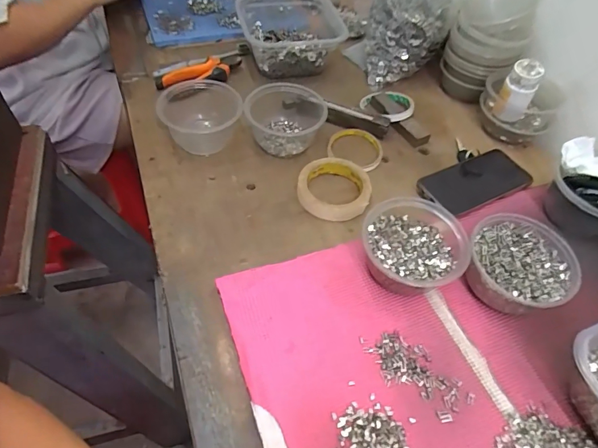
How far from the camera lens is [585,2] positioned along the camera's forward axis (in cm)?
57.5

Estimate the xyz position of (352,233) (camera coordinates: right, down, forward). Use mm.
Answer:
(68, 12, 534)

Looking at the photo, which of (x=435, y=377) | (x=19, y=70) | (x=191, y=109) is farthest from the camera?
(x=19, y=70)

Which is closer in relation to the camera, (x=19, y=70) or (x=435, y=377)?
(x=435, y=377)

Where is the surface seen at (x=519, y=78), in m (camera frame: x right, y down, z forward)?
(0.307, -0.203, 0.580)

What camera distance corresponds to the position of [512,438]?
0.387m

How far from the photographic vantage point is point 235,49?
76.0cm

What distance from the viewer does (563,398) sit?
415 millimetres

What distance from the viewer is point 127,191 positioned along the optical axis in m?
1.077

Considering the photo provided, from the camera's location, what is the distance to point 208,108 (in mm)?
626

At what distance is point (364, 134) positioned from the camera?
0.639m

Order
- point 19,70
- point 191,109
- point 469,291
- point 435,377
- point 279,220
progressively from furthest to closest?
point 19,70 → point 191,109 → point 279,220 → point 469,291 → point 435,377

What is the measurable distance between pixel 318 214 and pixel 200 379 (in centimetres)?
24.6

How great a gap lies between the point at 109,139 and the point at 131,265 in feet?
1.015

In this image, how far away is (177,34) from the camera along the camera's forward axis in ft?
2.490

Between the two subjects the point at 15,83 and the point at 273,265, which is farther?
the point at 15,83

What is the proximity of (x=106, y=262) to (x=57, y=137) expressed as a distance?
0.309 m

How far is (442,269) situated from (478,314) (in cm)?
6.8

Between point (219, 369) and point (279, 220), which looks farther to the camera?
point (279, 220)

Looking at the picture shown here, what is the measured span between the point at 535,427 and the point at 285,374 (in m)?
0.241

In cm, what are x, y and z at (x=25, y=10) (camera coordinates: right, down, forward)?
(-47.6, -37.2, 72.4)

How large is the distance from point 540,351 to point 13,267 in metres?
0.621

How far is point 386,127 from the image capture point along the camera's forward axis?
2.075 ft
